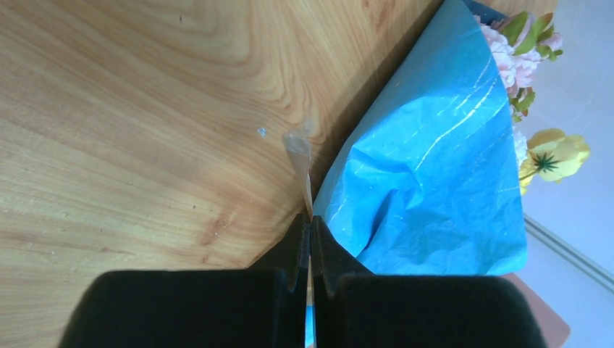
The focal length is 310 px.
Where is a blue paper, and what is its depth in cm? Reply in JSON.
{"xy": [418, 206], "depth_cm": 25.9}
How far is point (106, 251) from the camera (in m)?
0.169
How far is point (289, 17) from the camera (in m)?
0.151
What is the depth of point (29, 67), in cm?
10.1
